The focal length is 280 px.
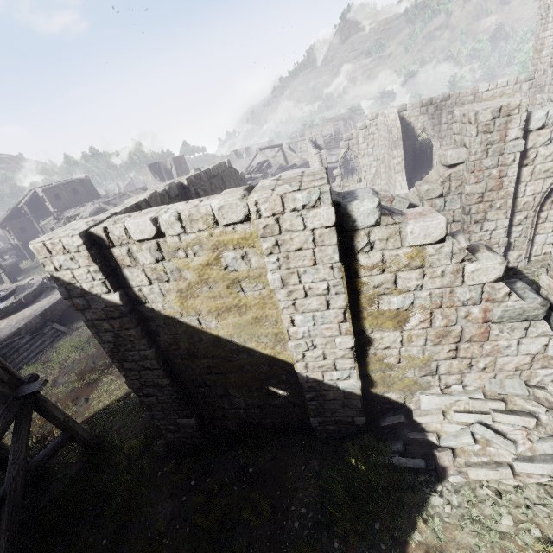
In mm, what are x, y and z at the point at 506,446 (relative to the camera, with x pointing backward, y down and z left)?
(-5301, 3255, -4415)

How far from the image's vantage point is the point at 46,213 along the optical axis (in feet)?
132

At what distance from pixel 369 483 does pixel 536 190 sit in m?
9.73

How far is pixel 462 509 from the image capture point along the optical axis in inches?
200

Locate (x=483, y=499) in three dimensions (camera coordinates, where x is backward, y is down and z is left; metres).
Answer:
(-5.07, 4.10, -3.79)

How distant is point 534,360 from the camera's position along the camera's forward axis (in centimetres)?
573

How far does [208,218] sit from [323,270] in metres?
2.27

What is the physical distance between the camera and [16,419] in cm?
763

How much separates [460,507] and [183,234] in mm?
7238

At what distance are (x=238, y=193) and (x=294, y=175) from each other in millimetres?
1087

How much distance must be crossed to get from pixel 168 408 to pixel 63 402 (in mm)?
9106

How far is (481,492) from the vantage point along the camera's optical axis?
5.15 metres

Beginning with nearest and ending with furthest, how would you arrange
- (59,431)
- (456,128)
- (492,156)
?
(492,156) < (456,128) < (59,431)

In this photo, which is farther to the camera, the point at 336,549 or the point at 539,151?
the point at 539,151

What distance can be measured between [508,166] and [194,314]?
31.8 feet

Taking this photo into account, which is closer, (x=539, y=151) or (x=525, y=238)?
(x=539, y=151)

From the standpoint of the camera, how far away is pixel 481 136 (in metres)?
7.77

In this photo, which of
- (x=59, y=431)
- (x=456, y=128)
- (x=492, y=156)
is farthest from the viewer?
(x=59, y=431)

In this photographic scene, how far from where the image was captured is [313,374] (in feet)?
20.4

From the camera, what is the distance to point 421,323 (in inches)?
220

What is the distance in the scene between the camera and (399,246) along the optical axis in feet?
15.8

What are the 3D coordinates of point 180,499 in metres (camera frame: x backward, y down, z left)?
(-7.66, 6.18, 2.67)

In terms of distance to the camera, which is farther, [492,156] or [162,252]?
[492,156]
